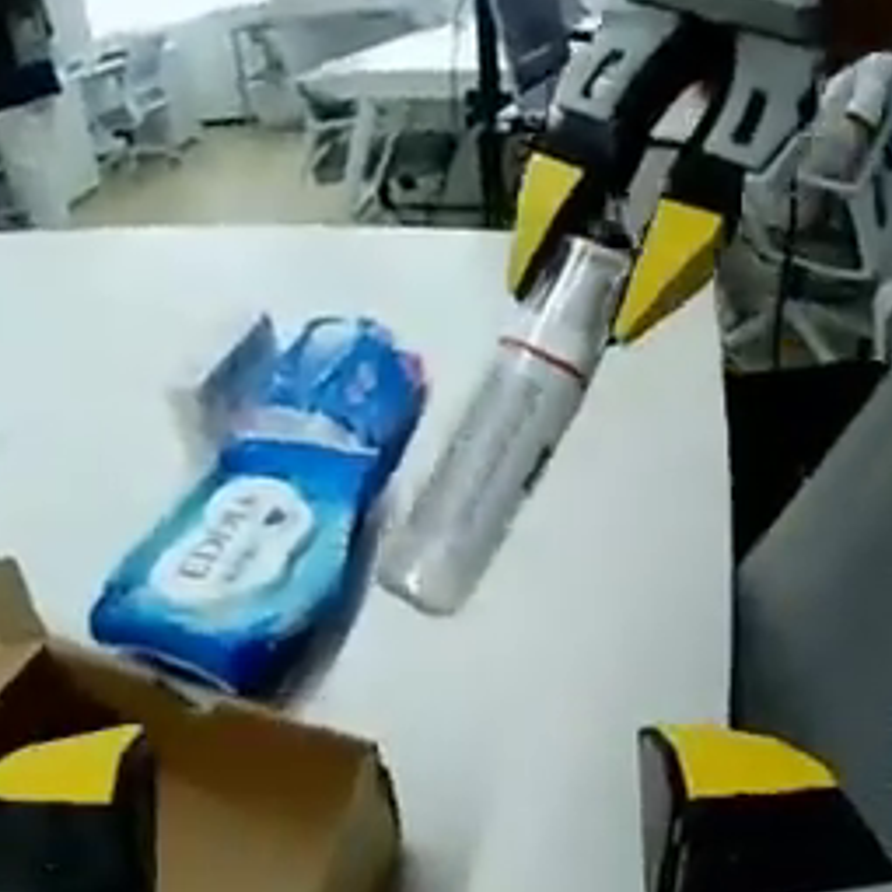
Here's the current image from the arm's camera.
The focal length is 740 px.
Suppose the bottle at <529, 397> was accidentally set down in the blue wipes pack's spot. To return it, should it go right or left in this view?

right

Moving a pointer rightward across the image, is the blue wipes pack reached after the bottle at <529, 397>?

no

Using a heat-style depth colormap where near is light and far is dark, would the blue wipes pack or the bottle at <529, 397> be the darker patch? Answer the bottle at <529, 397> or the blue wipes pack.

the blue wipes pack

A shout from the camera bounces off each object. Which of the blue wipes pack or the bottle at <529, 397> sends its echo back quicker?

the bottle

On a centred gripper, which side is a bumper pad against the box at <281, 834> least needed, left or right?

right

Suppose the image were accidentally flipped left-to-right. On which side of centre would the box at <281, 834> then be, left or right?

right

